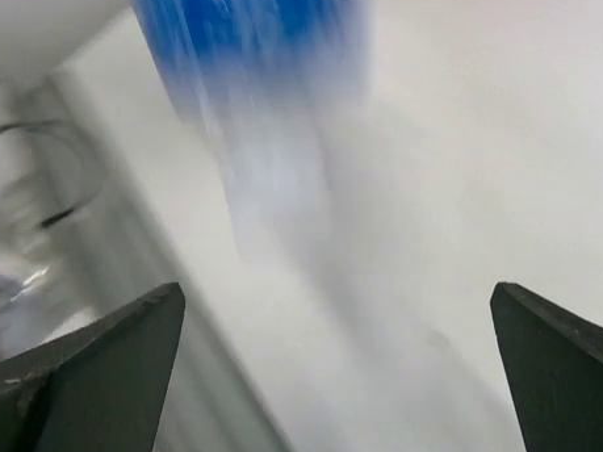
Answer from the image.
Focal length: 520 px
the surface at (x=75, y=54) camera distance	0.69 m
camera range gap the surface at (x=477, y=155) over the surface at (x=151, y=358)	0.24 m
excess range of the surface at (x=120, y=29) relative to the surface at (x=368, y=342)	0.31 m
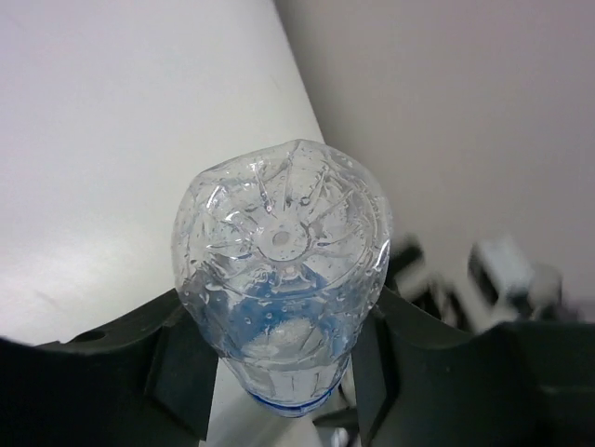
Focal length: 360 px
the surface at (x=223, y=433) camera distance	0.42 m
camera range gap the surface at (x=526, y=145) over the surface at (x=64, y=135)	0.26 m
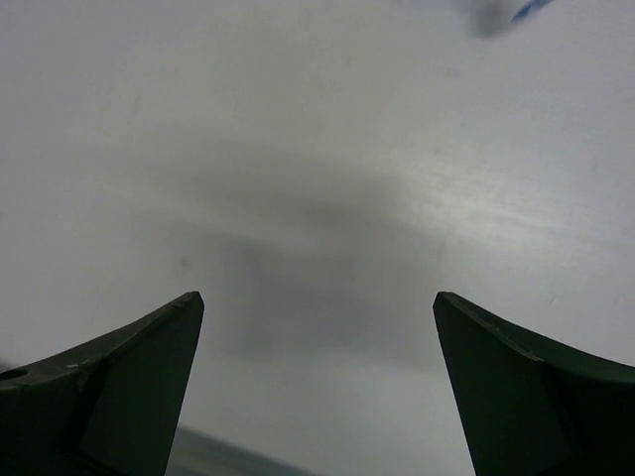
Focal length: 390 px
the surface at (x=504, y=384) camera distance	0.09 m
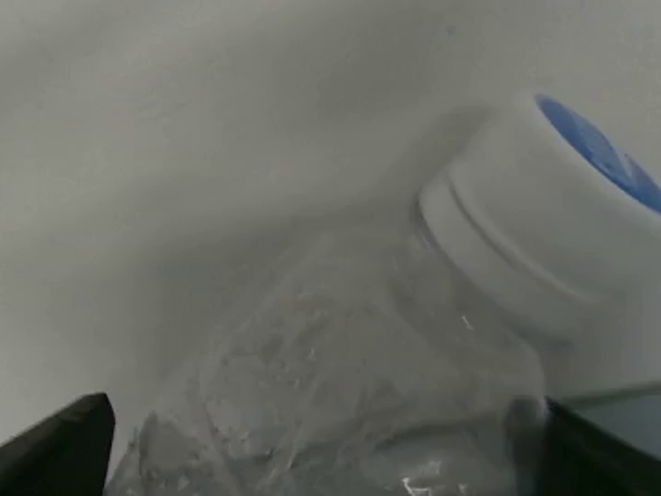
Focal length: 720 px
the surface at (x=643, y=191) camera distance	0.10 m
